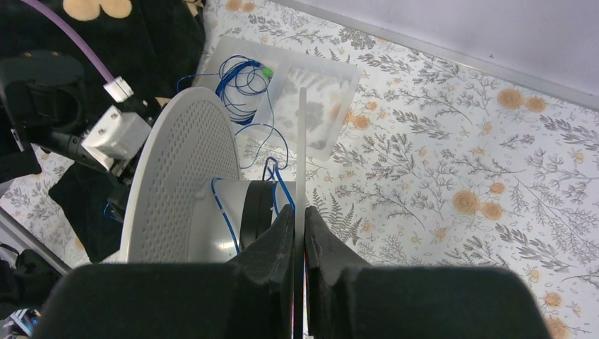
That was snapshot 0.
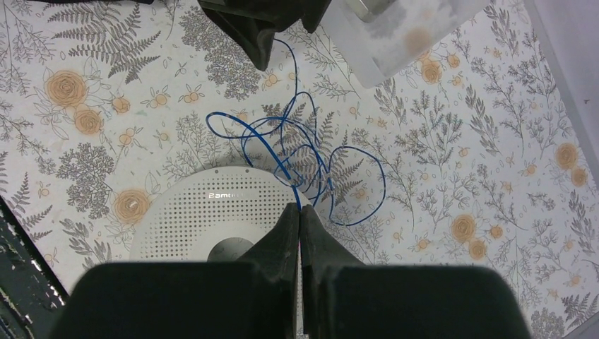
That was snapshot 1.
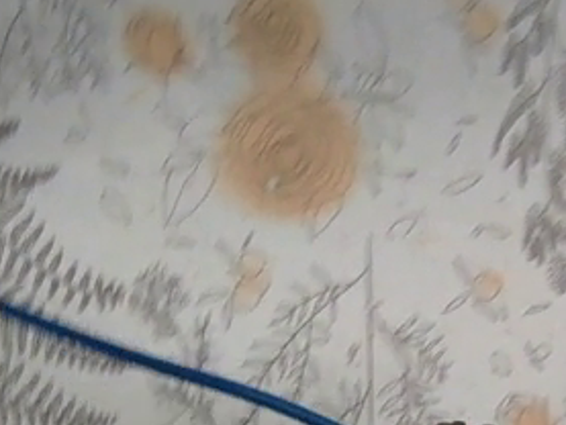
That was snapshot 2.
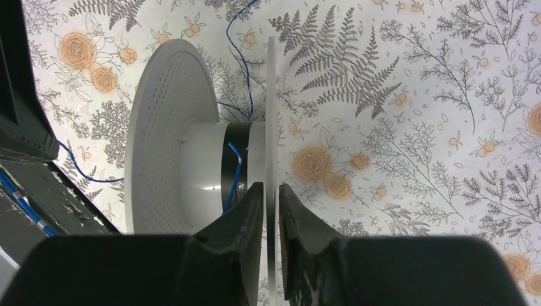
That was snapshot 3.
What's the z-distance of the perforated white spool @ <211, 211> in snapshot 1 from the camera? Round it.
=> 12 in.
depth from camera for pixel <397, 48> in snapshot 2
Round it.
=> 12 in.
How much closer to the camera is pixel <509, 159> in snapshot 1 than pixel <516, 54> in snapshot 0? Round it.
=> 3 in.
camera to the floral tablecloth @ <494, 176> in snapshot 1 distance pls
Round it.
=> 17 in.
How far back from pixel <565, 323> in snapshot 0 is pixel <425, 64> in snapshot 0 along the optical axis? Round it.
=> 6 in.
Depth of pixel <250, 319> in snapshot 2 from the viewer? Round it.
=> 11 in.
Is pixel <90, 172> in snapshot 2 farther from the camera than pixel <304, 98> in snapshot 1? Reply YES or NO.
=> NO.
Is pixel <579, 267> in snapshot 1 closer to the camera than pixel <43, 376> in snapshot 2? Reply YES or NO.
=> NO.
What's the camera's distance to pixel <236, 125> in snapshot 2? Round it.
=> 12 in.
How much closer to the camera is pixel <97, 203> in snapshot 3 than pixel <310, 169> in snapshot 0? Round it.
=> 9 in.
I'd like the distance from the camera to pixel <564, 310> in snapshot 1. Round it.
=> 19 in.
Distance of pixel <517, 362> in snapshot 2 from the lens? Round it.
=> 11 in.
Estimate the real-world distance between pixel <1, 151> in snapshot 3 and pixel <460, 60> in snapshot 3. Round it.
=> 15 in.
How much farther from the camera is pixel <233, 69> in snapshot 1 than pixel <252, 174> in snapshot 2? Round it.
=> 3 in.
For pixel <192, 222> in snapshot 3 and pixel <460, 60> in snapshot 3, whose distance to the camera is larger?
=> Pixel <460, 60> in snapshot 3.
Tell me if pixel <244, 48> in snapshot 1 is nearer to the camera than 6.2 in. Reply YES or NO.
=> NO.
